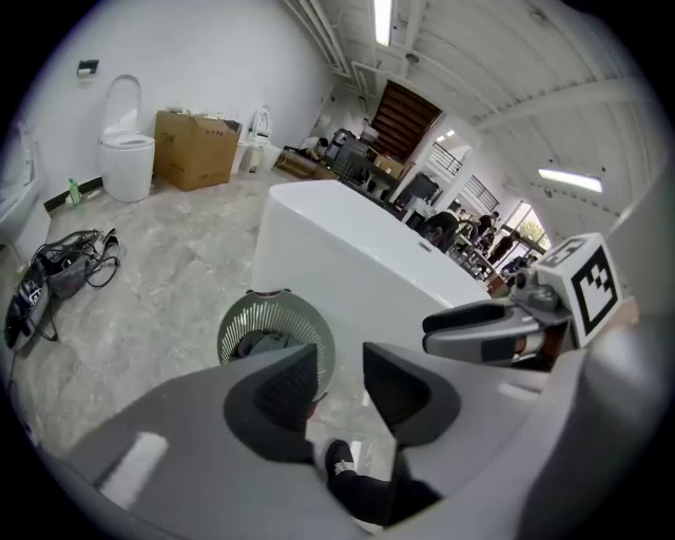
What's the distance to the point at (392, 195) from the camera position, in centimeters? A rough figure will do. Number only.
313
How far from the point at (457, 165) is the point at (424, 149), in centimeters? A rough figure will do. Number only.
589
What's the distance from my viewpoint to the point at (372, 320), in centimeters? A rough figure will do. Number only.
49
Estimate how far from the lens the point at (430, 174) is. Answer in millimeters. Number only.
6764
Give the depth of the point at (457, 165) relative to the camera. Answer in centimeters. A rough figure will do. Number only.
607
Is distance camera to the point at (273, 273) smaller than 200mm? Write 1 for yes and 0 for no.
0
